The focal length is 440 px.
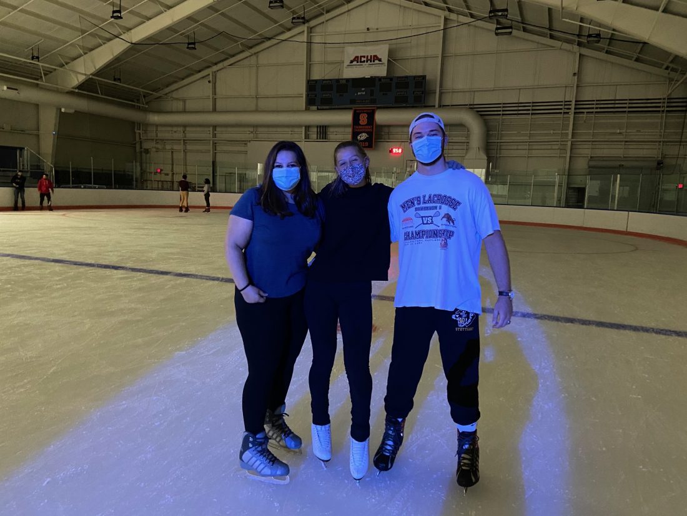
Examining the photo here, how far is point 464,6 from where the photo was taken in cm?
1722

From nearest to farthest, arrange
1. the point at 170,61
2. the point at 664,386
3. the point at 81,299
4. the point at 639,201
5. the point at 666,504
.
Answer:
the point at 666,504, the point at 664,386, the point at 81,299, the point at 639,201, the point at 170,61

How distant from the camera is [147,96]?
901 inches

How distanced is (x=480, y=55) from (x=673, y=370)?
18266mm

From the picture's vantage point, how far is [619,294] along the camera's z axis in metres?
4.73

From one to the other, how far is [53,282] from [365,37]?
18.3 meters

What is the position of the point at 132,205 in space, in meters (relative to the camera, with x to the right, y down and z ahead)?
(-9.22, -2.29, 19.34)

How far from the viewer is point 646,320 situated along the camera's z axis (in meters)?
3.79

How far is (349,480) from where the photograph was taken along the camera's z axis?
167cm

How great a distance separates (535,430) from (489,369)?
0.66 metres

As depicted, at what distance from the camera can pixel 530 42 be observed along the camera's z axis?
689 inches

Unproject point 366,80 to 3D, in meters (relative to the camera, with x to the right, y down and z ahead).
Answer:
(0.98, -7.44, 18.61)

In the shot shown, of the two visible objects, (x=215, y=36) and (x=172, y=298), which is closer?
(x=172, y=298)

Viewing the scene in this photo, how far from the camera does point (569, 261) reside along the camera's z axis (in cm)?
698

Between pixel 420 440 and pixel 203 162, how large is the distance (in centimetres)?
2217

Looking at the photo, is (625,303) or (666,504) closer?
(666,504)

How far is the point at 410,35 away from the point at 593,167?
30.1 ft

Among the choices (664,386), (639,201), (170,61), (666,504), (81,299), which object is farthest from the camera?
(170,61)

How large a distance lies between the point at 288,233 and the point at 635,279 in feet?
18.5

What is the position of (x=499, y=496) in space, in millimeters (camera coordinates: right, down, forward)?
(564, 861, 1605)

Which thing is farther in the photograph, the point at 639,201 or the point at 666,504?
the point at 639,201

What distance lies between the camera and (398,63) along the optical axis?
19.1 metres

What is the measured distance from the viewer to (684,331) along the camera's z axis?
354cm
